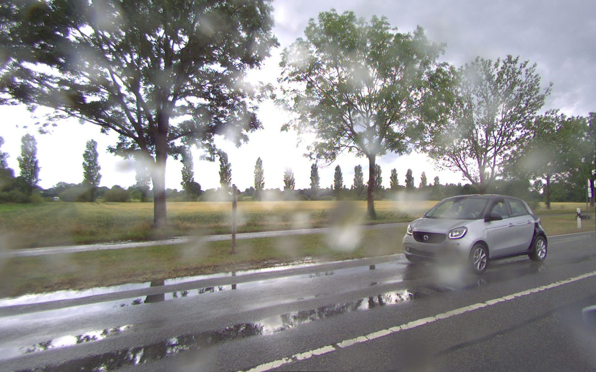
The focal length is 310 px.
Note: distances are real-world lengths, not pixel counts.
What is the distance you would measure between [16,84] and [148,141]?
4953 millimetres

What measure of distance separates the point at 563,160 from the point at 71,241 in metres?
44.3

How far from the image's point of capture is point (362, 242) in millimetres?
9862

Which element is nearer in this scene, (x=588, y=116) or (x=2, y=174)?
(x=2, y=174)

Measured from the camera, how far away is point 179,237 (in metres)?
11.6

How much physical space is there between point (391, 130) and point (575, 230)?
8829mm

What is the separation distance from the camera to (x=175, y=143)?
14442 millimetres

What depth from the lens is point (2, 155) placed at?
3623cm

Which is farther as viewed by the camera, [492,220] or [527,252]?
[527,252]

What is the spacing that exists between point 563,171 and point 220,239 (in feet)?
153

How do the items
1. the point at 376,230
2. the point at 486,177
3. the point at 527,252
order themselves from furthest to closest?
1. the point at 486,177
2. the point at 376,230
3. the point at 527,252

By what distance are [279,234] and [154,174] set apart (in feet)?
21.3

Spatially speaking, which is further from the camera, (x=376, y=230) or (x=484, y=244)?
(x=376, y=230)

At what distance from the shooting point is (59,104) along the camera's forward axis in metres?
12.6

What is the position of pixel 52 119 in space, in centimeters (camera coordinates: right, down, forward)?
(-1110, -295, 1371)

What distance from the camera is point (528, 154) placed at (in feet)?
92.7

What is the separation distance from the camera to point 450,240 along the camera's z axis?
6.52 m

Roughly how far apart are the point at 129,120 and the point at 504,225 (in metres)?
13.7

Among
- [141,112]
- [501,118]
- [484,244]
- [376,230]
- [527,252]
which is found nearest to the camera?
[484,244]

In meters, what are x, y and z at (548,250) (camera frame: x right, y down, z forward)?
(6.04, 1.45, 7.44)

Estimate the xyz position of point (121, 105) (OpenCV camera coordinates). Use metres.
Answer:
(-7.64, -3.40, 13.09)

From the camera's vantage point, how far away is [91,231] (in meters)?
12.2

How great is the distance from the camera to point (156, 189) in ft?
44.6
